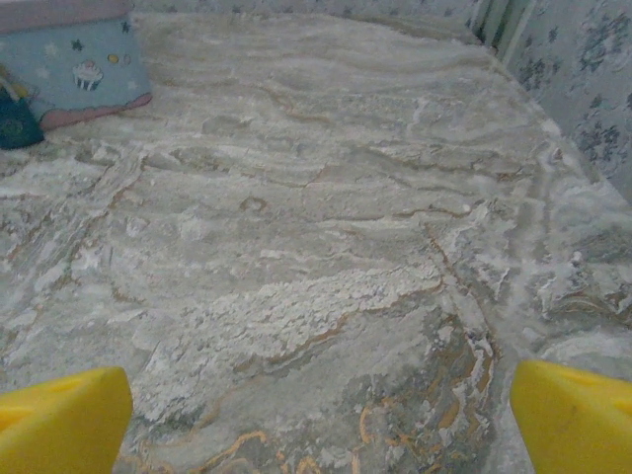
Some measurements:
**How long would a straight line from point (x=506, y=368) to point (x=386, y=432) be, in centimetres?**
6.1 centimetres

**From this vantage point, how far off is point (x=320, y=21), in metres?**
0.382 metres

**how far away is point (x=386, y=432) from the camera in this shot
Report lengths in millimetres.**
147 millimetres

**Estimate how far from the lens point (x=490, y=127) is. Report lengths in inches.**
11.2 inches

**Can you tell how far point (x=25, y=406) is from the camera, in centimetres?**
7.2 centimetres

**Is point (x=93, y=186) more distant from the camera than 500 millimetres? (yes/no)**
No

